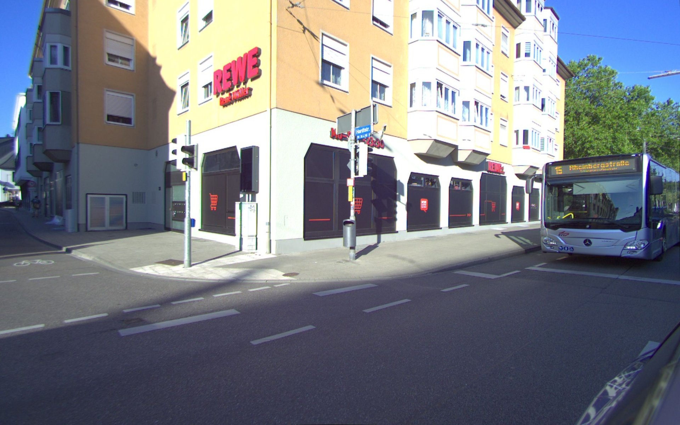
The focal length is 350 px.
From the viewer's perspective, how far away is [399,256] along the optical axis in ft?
32.9

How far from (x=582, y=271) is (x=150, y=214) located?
60.6ft

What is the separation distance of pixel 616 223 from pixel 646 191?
99cm

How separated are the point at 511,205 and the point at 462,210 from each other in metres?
6.85

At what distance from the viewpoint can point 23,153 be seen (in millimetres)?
38391

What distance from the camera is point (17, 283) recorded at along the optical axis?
6.66 metres

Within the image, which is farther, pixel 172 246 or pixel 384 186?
pixel 384 186

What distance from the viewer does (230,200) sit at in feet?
40.3

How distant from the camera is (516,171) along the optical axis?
937 inches

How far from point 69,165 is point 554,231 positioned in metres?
22.6

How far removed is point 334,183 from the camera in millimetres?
11800

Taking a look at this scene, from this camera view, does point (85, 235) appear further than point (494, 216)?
No

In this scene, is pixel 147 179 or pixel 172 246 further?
pixel 147 179

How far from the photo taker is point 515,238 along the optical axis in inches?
591

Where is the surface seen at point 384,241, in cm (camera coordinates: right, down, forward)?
(186, 120, 1327)

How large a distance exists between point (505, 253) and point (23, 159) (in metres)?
48.4

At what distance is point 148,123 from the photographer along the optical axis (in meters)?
18.5

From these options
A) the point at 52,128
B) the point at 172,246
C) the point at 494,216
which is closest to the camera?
the point at 172,246

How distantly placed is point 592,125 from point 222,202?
134 ft

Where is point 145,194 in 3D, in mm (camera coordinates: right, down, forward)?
(-10089, -716, 18621)

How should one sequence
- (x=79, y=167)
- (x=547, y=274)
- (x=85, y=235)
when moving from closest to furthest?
(x=547, y=274), (x=85, y=235), (x=79, y=167)

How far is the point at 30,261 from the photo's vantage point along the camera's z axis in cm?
920

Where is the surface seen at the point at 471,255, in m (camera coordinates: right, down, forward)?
(4.03, 1.34, 10.40)
